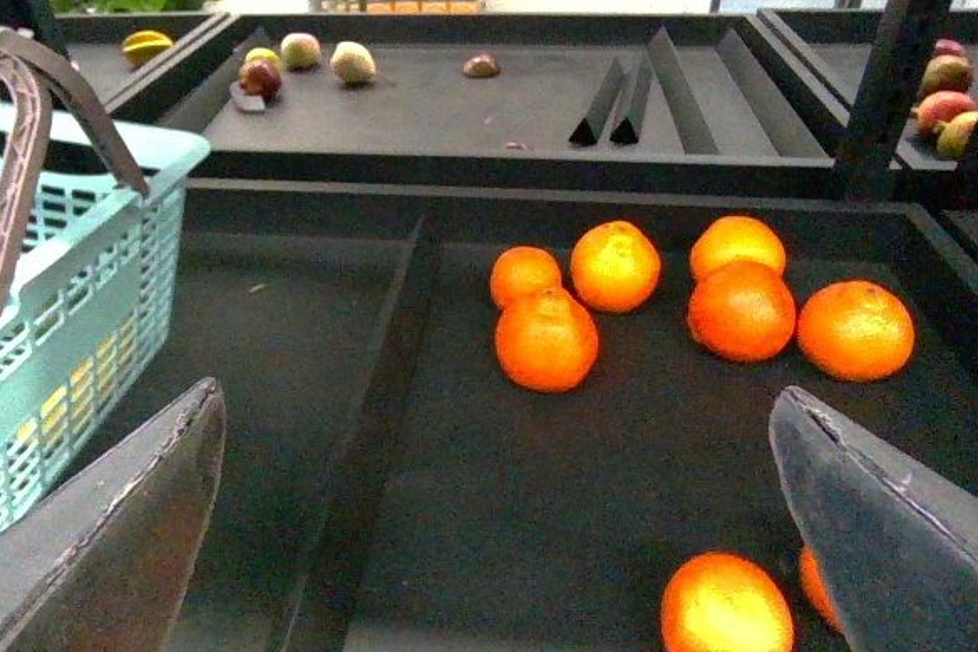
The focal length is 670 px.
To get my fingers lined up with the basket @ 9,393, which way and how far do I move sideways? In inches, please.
To line the gripper up with the basket @ 9,393, it needs to move 9.5 inches to the left.

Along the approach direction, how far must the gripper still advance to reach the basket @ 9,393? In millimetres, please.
Along where the gripper points, the separation between its tips and the basket @ 9,393 is 192 millimetres.

